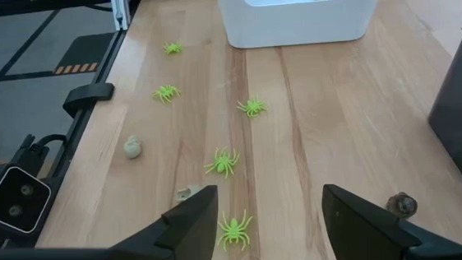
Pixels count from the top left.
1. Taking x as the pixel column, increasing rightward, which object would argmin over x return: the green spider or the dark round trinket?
the green spider
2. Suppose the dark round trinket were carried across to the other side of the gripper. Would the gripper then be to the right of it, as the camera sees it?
yes
